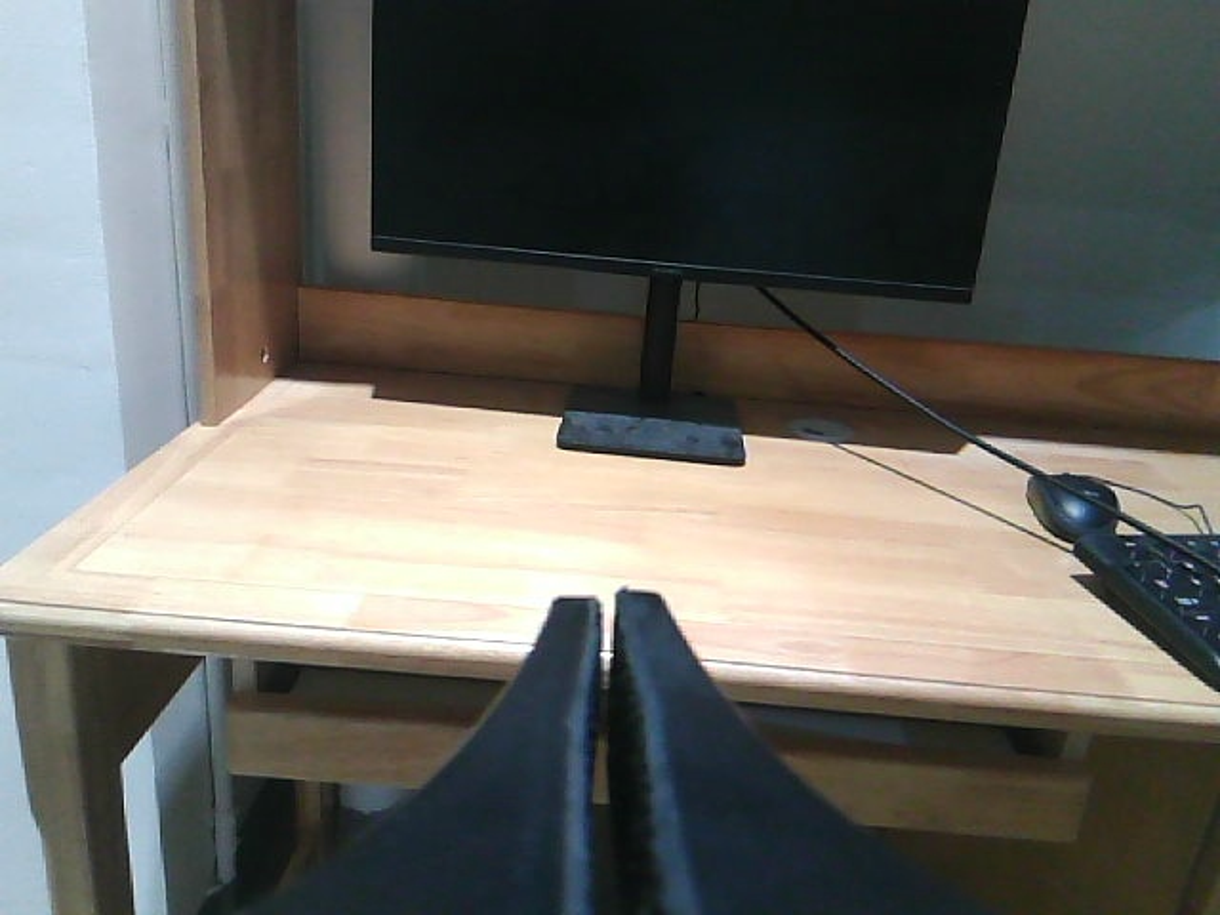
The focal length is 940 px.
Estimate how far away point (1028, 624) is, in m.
0.630
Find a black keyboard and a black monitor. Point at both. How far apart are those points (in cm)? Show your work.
Black keyboard: at (1163, 593), depth ≈ 62.5 cm
Black monitor: at (696, 134), depth ≈ 82.6 cm
Offset in the image plane ≈ 46.4 cm
Depth offset = 82.6 - 62.5 = 20.1 cm
Total distance = √(offset in the image plane² + depth offset²) = √(46.4² + 20.1²) = 50.6 cm
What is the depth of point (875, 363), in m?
1.042
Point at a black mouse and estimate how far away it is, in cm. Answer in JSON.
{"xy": [1072, 504], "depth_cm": 76.6}
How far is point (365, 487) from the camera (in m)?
0.736
